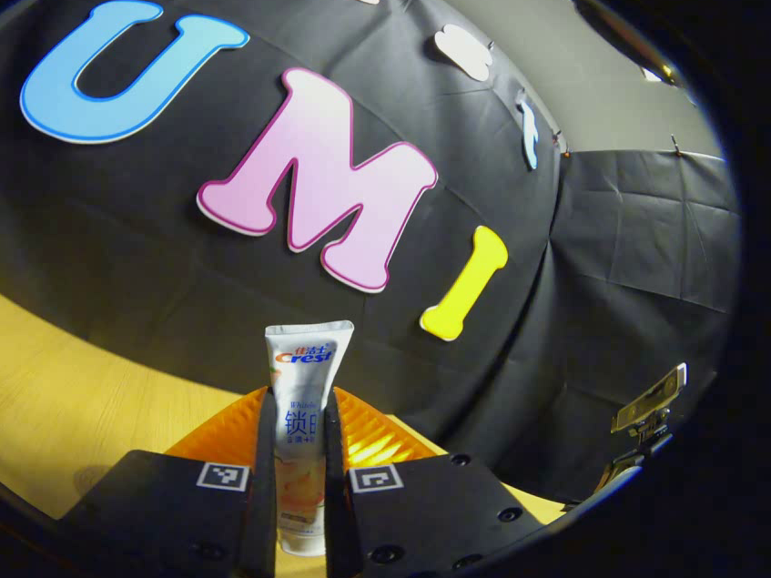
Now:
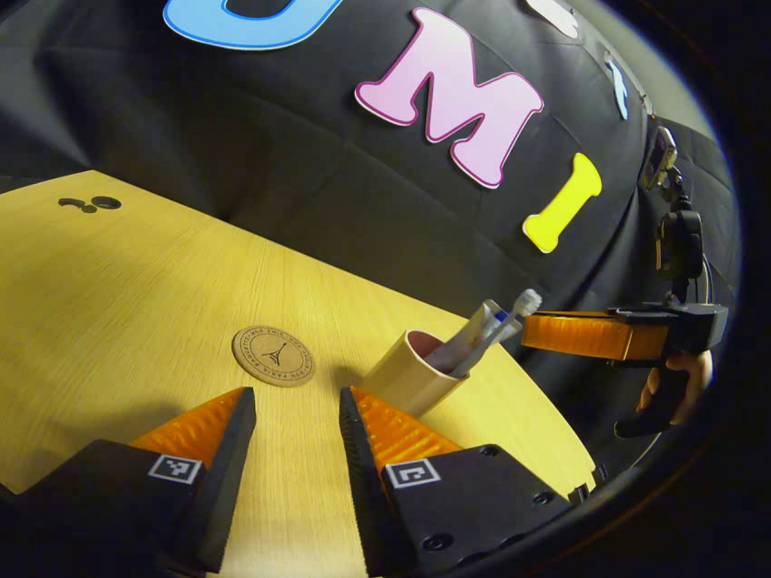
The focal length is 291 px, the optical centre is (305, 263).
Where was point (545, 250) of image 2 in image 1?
[449, 338]
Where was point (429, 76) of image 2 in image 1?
[292, 163]
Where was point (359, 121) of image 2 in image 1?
[204, 233]
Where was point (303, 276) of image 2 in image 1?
[157, 409]
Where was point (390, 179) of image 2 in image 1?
[247, 296]
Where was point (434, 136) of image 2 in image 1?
[298, 243]
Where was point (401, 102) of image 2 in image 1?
[255, 204]
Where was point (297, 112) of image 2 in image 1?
[135, 222]
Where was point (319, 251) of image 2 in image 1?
[181, 375]
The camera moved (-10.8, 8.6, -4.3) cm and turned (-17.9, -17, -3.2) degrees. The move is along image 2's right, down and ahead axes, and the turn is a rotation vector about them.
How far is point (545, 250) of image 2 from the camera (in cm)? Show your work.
Same point in image 1: (449, 338)
Lens distortion: too large to triangulate
Estimated depth: about 57.4 cm
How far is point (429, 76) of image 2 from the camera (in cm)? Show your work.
Same point in image 1: (292, 163)
Lens distortion: too large to triangulate
Estimated depth: about 36.8 cm
